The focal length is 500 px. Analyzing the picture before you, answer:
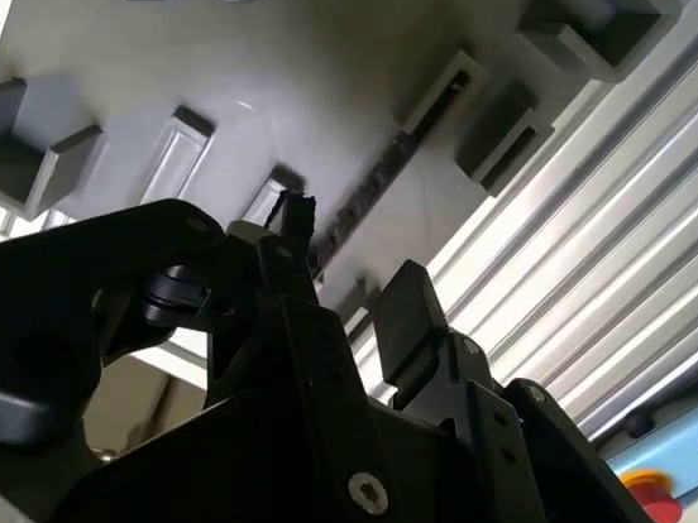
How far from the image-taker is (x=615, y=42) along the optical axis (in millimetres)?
184

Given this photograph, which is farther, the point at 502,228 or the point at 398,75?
the point at 502,228

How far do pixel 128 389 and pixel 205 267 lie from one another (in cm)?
40.9

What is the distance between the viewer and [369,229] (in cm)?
24.0

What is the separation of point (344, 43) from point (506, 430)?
16.5cm

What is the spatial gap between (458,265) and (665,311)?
12.2 centimetres

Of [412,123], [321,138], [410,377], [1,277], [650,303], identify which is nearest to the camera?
[1,277]

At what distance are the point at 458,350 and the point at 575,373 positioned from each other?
0.21 meters

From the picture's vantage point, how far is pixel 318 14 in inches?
7.71

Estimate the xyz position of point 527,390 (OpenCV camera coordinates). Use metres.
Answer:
(0.040, 0.029, 0.111)

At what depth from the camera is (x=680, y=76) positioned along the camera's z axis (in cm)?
21.9

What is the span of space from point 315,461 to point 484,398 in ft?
0.14

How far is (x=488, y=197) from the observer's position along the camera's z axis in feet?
0.80

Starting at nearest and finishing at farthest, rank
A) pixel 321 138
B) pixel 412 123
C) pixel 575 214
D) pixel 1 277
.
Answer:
pixel 1 277 → pixel 412 123 → pixel 321 138 → pixel 575 214

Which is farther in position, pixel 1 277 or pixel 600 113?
pixel 600 113

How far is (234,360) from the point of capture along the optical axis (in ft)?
0.33

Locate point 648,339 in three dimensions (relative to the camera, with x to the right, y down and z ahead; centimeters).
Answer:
(16.9, 4.4, 28.5)

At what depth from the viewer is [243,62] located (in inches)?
7.97

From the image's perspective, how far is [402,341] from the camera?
134mm

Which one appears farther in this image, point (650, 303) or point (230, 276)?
point (650, 303)

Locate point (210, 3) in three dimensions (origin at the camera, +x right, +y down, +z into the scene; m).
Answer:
(-0.053, -0.099, 0.192)

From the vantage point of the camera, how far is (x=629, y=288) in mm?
269

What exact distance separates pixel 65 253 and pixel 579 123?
218mm
